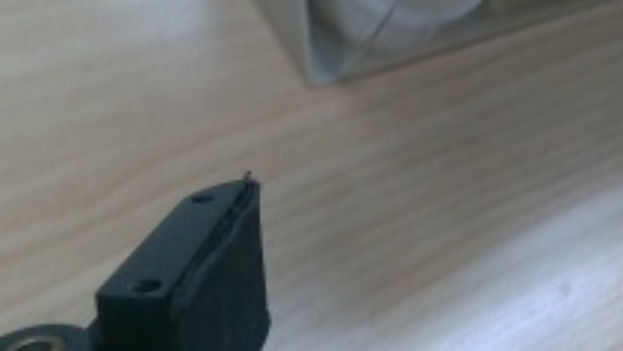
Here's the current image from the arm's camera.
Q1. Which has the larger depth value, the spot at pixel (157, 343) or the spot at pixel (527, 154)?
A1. The spot at pixel (527, 154).

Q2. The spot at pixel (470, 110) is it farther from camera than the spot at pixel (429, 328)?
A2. Yes.

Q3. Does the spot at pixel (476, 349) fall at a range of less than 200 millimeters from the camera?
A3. Yes.

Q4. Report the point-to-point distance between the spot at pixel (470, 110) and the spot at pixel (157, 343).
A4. 162 millimeters.

